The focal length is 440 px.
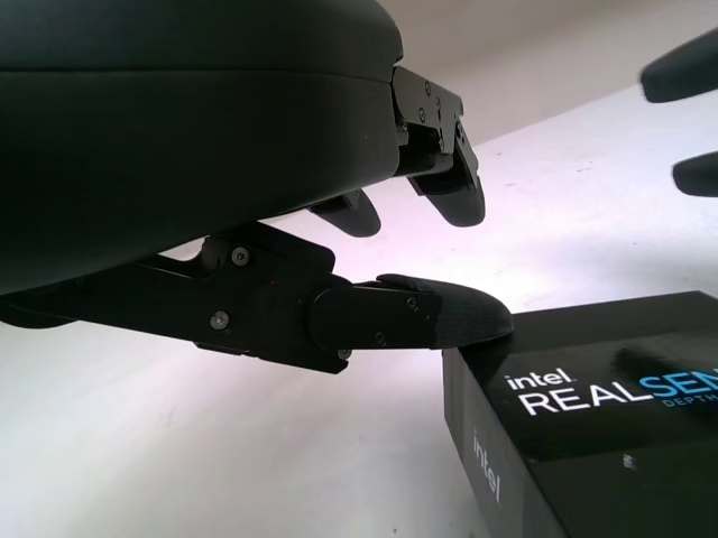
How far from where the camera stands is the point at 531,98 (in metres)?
0.449
